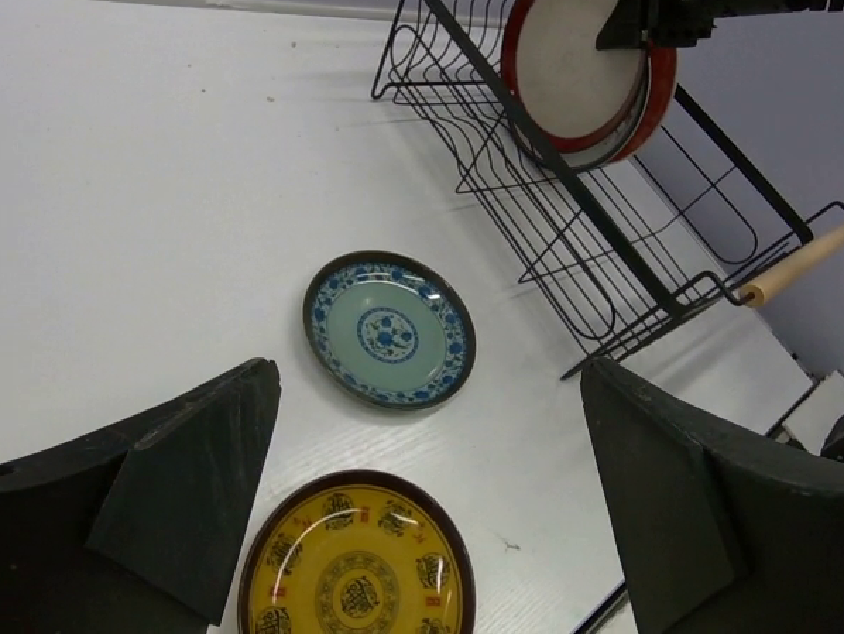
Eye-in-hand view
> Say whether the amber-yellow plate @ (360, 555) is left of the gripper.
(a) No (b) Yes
(b)
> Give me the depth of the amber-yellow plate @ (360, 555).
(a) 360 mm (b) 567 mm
(a)
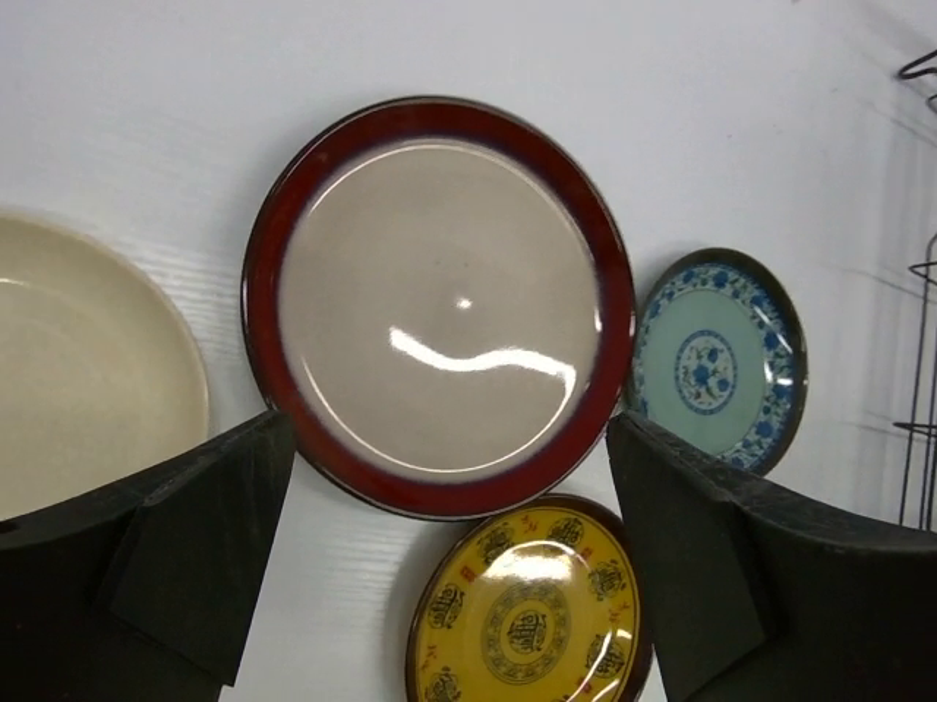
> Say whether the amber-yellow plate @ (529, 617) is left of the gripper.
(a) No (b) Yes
(a)
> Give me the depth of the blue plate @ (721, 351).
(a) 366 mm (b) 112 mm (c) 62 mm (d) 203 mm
(a)
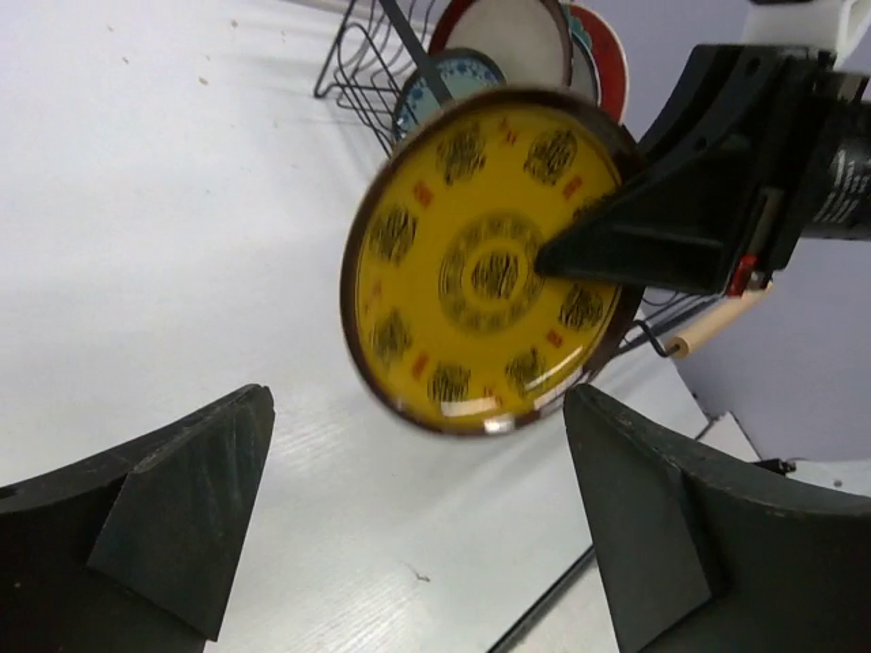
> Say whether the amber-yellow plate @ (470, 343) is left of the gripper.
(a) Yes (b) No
(b)
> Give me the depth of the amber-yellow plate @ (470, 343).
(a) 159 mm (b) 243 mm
(b)
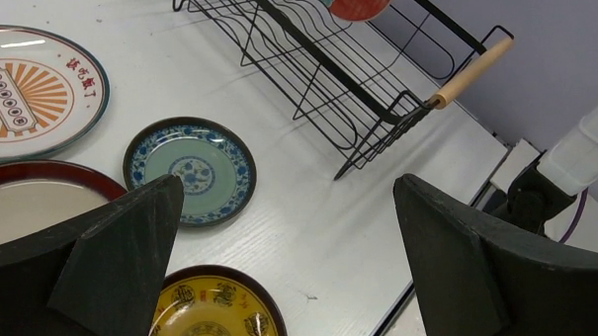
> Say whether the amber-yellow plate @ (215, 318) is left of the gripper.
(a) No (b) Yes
(b)
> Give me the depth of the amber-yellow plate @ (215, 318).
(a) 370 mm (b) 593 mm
(a)
